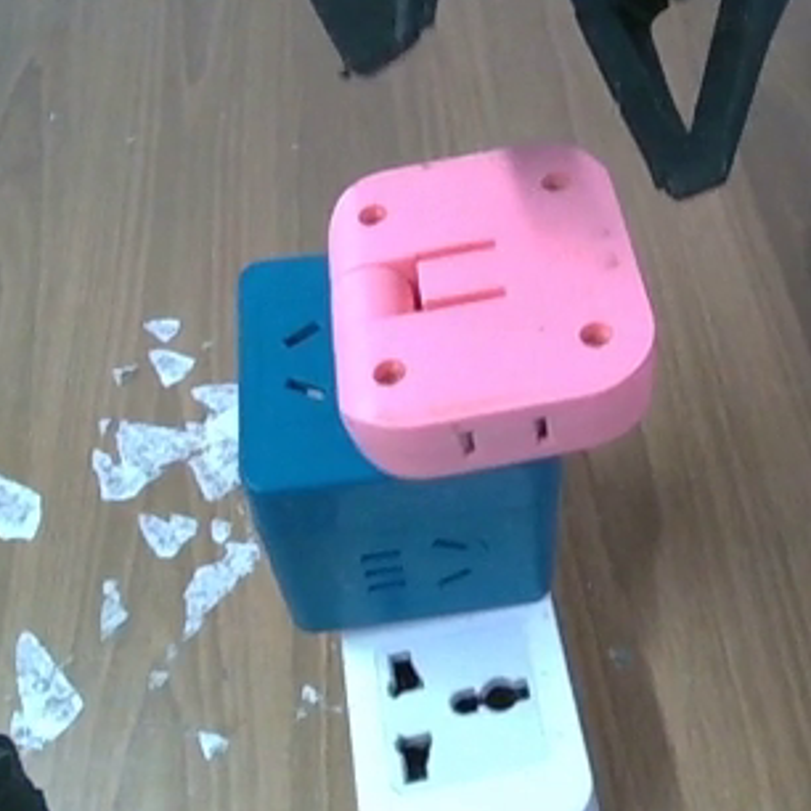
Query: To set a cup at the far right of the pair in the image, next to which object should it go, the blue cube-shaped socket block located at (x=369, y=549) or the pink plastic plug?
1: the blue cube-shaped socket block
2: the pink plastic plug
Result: 2
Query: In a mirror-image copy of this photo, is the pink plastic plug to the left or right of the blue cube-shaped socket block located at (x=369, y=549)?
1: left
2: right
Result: 1
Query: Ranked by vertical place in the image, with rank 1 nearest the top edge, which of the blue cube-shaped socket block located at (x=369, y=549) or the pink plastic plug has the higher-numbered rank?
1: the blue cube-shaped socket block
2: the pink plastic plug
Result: 1
